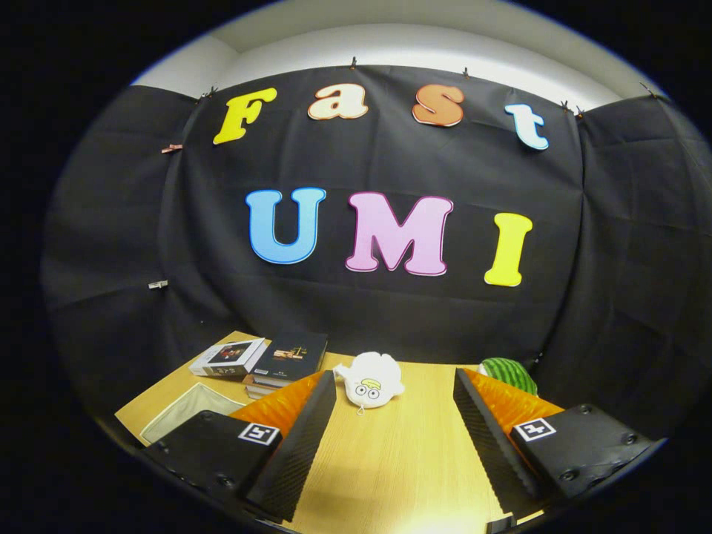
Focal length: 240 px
In this image, the depth of the light wooden tabletop located at x=397, y=459 is roughly 347 mm.
The depth of the small square black-and-white marker located at x=259, y=434 is 64 mm.
The camera is separated from the white-edged boxed volume located at x=228, y=358 by 613 mm.
Measured in 3D, the distance from the white-edged boxed volume located at x=228, y=358 to the spot at pixel x=282, y=301 is 372 mm.
Of the dark-covered book located at x=294, y=357 and the spot at pixel x=282, y=301, the camera is farther from the spot at pixel x=282, y=301.
Relative to the camera, the spot at pixel x=409, y=149 sits at a depth of 745 mm.
